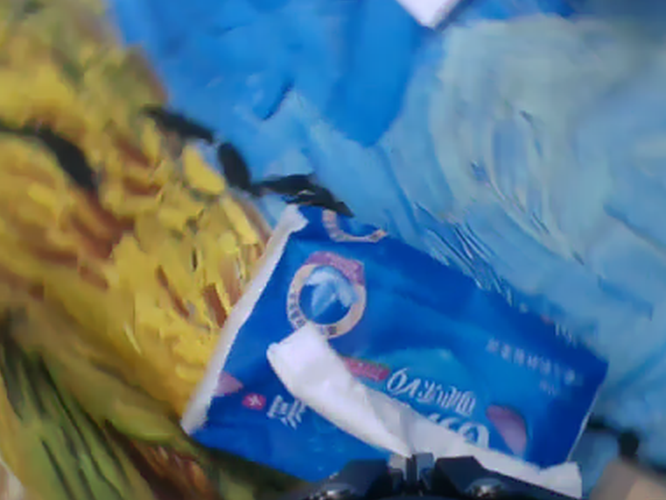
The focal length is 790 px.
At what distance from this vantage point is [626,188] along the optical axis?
1.076ft

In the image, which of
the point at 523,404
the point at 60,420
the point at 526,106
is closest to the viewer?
the point at 523,404

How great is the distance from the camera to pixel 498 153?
32.8 centimetres

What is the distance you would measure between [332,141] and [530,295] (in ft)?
0.352

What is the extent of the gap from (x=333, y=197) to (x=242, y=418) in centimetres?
9.7

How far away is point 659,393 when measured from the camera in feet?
1.110

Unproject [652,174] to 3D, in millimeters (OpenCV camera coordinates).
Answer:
(137, -32, 327)

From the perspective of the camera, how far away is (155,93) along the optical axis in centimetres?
33.1

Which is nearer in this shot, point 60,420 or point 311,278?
point 311,278

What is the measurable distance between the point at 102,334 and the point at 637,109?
0.243 m

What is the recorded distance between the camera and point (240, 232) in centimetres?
33.6

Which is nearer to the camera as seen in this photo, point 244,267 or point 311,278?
point 311,278

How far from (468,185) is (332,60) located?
0.076m

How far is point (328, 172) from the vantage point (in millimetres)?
332

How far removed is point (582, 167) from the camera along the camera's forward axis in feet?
1.075

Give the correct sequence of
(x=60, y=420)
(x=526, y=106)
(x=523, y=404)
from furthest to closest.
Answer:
(x=60, y=420), (x=526, y=106), (x=523, y=404)

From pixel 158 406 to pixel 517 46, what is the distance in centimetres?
21.2

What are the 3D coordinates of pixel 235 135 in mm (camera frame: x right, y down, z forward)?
(-39, -47, 332)

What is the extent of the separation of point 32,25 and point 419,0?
0.153 m

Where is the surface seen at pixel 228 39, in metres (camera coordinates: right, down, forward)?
(-0.041, -0.085, 0.327)

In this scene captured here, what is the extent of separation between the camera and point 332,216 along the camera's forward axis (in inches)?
12.47

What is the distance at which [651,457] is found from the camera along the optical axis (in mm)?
342
